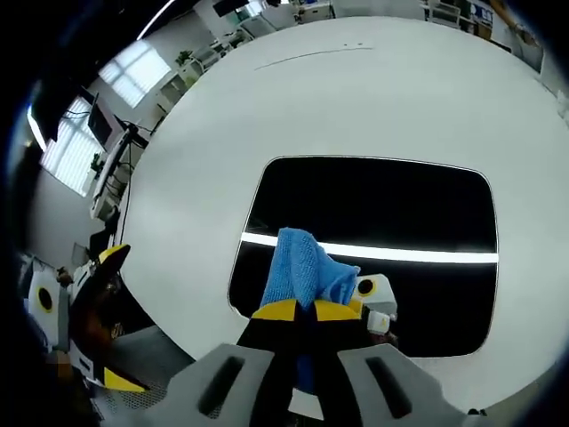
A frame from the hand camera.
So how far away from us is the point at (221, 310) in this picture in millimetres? About 162 millimeters
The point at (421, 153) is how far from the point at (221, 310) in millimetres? About 255 millimeters
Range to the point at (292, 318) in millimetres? About 83 millimeters
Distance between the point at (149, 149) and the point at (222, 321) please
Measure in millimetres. About 610 millimeters
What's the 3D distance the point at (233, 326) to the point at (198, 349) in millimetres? About 66 millimeters
